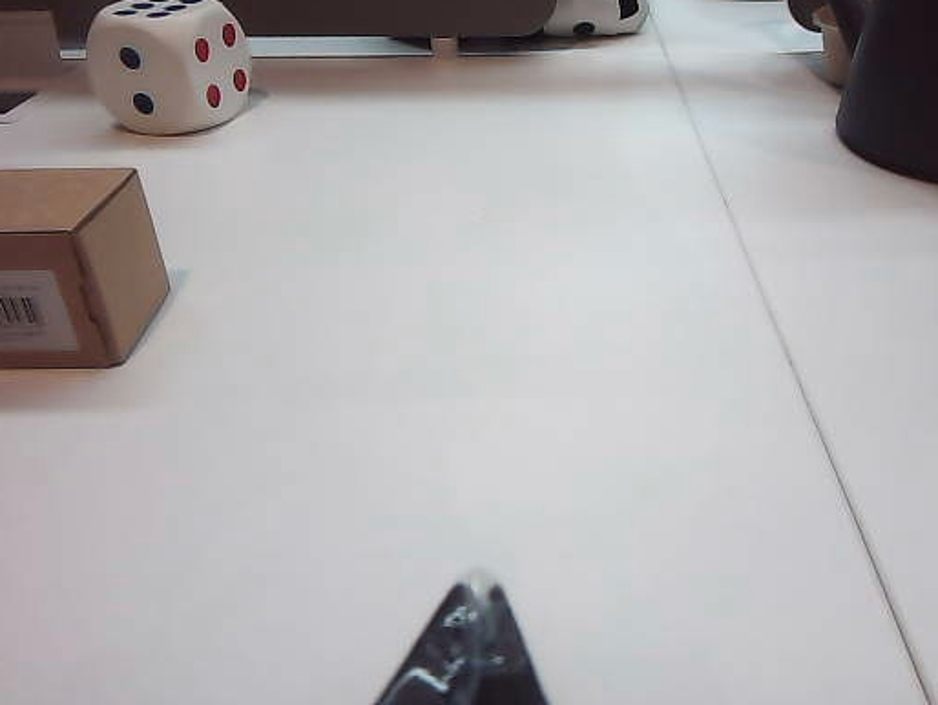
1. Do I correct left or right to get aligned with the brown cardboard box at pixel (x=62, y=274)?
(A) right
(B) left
B
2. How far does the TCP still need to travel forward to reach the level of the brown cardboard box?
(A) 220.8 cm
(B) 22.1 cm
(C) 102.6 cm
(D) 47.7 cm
B
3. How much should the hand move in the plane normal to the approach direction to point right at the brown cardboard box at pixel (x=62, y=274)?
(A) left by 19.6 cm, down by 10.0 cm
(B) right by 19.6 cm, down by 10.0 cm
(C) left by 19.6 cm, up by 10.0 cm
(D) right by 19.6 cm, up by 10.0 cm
A
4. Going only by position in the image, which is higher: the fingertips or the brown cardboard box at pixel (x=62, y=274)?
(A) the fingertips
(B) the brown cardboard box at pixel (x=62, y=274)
B
